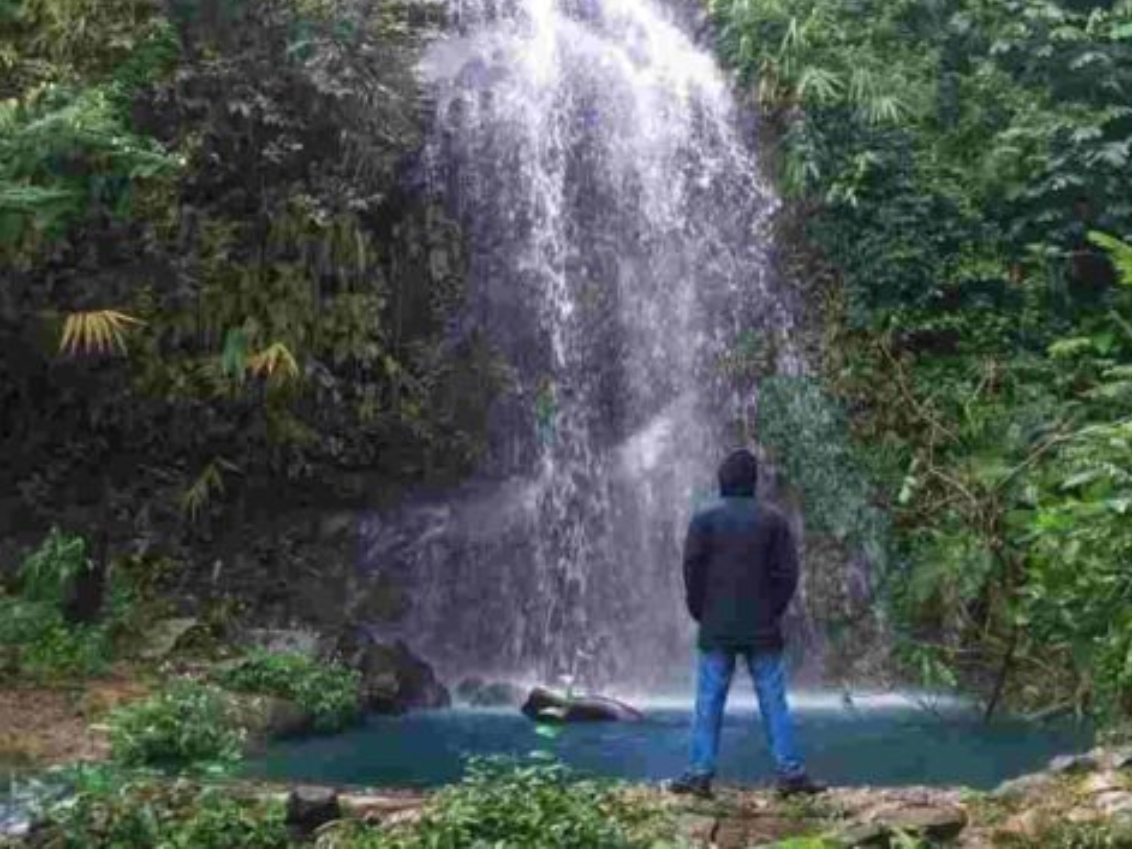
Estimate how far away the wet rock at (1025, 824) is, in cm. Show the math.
Opposite edges: (996, 841), (1053, 817)
Physical size ≈ 22.4 cm
Apparent size = √((1053 - 996)² + (841 - 817)²) = 62 px
Focal length ≈ 1560 px
Depth = focal length · physical size / apparent size = 1560 · 22.4 / 62 = 563.6 cm
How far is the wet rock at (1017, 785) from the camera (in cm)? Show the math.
Opposite edges: (990, 792), (1052, 777)
Physical size ≈ 26.0 cm
Apparent size = √((1052 - 990)² + (792 - 777)²) = 64 px
Depth = focal length · physical size / apparent size = 1560 · 26.0 / 64 = 633.8 cm
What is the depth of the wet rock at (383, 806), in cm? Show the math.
Opposite edges: (341, 807), (422, 809)
Physical size ≈ 32.6 cm
Apparent size = √((422 - 341)² + (809 - 807)²) = 81 px
Depth = focal length · physical size / apparent size = 1560 · 32.6 / 81 = 627.9 cm
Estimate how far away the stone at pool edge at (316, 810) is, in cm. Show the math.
Opposite edges: (286, 810), (341, 810)
Physical size ≈ 21.3 cm
Apparent size = 341 - 286 = 55 px
Depth = focal length · physical size / apparent size = 1560 · 21.3 / 55 = 604.1 cm
